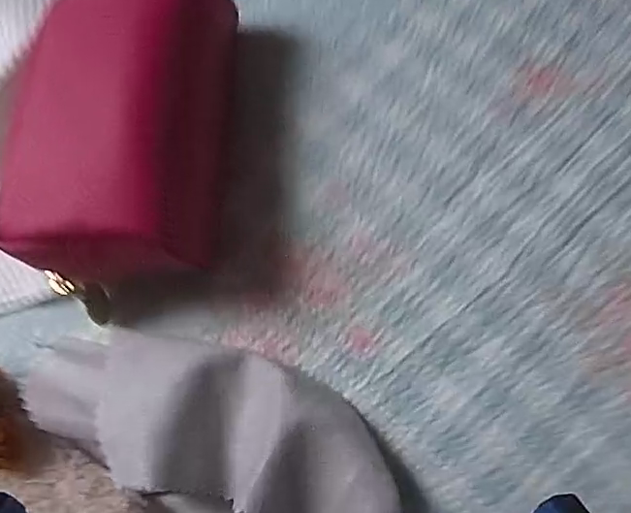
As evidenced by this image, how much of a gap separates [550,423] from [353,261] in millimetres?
73

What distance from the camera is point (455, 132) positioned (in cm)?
17.7

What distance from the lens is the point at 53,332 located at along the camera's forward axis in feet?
0.624

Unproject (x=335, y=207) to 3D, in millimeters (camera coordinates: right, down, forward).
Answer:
(6, -15, 179)

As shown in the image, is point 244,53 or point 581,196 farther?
point 244,53

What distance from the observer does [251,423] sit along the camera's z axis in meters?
0.161

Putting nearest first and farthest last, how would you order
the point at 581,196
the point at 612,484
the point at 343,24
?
the point at 612,484, the point at 581,196, the point at 343,24

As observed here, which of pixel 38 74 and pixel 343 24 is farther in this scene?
pixel 343 24

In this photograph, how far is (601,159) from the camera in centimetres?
16.6

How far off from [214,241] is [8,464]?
9.5 centimetres

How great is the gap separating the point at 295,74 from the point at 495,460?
136mm

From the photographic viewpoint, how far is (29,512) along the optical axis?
0.149 m

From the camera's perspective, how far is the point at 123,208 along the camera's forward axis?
14.9cm

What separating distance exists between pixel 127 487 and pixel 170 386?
3.2 cm

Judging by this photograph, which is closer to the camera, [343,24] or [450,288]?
[450,288]

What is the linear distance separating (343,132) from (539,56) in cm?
7.0

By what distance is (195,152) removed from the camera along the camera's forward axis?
165mm

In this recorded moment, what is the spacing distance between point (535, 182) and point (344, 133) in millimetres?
61

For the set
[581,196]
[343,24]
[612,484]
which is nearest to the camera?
[612,484]

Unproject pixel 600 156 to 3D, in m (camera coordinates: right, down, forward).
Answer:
(0.087, -0.032, 0.166)

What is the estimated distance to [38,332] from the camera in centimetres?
19.2

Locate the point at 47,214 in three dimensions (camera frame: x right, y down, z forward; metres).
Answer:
(-0.073, -0.013, 0.152)

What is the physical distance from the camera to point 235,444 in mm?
159
